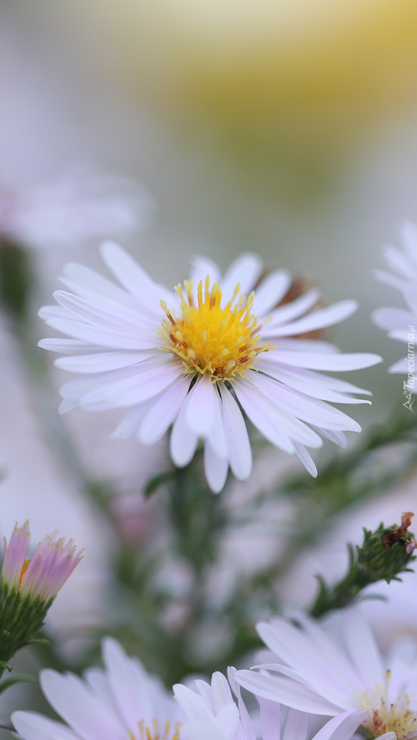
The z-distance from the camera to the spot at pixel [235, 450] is 0.05 m.
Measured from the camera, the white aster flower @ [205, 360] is 0.06 m away.
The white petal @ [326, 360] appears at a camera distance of 0.06 m.
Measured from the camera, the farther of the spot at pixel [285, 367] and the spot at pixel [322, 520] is the spot at pixel [322, 520].
